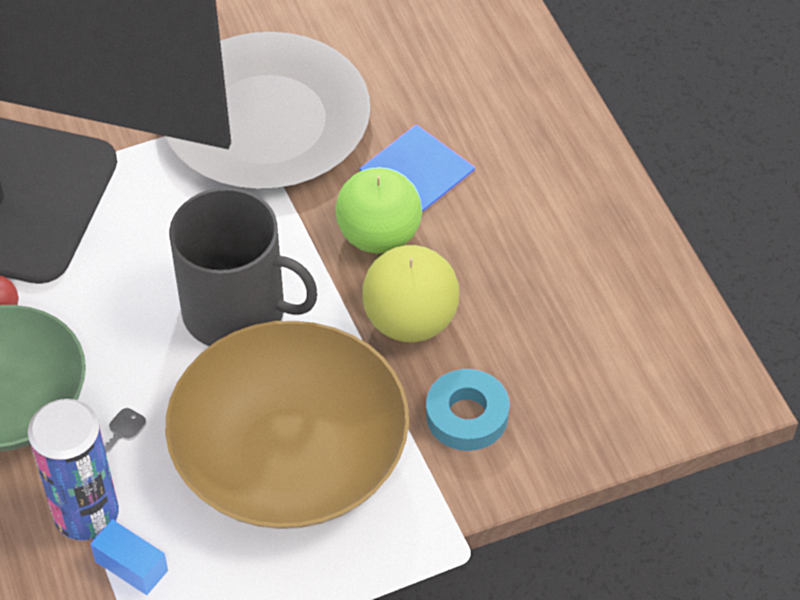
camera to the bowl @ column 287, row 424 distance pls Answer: 5.1 ft.
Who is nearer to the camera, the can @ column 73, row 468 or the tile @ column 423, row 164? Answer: The can.
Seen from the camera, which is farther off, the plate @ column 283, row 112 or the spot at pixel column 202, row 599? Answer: The plate @ column 283, row 112.
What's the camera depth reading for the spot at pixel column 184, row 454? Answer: 4.9 ft.
